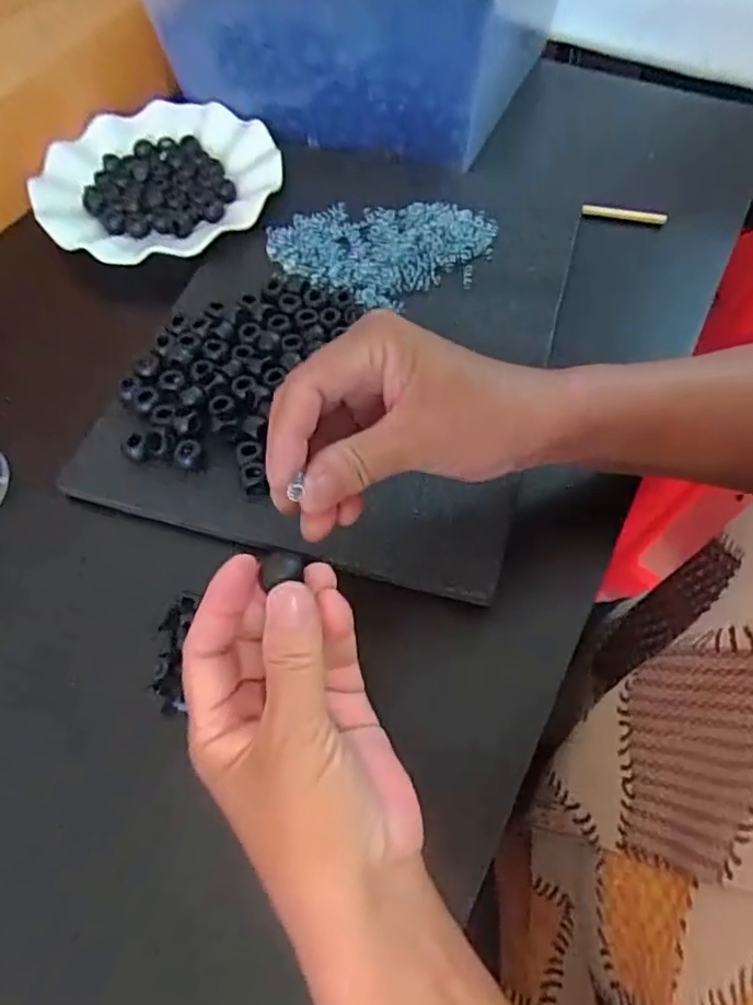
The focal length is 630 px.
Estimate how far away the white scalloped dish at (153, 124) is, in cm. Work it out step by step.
Edge pixels: (35, 215), (280, 150)
Actual span ≈ 19.8 cm
Apparent span = √((280 − 35)² + (215 − 150)²) = 253 px
Distance = focal length × actual span ÷ apparent span = 630 × 19.8 ÷ 253 = 49.3 cm
